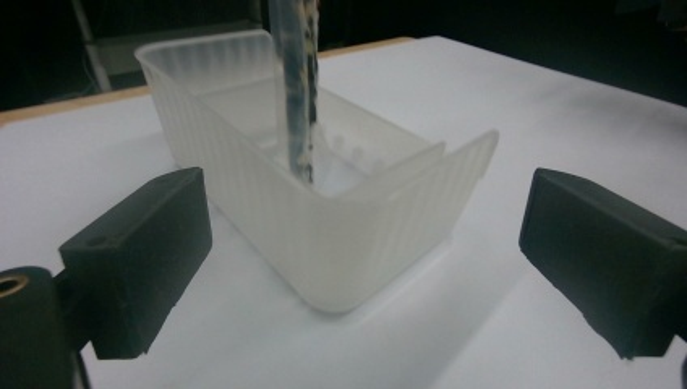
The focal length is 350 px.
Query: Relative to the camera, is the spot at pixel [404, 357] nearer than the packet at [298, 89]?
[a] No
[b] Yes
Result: a
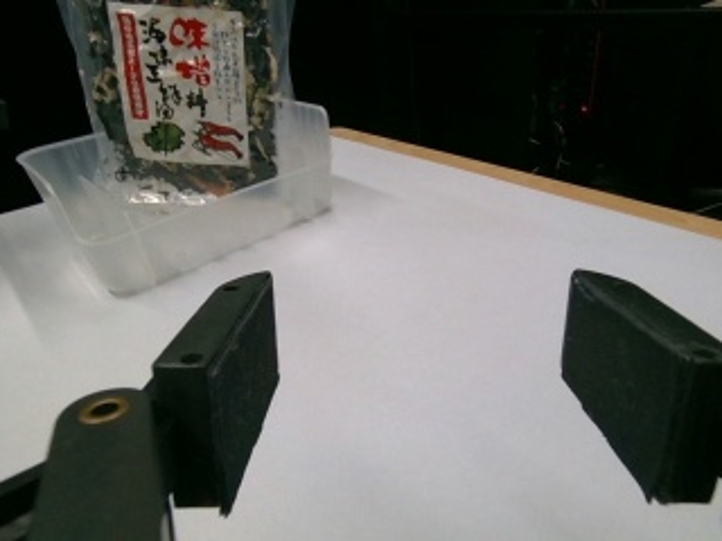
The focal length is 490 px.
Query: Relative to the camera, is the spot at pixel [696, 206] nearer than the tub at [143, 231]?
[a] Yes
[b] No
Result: b
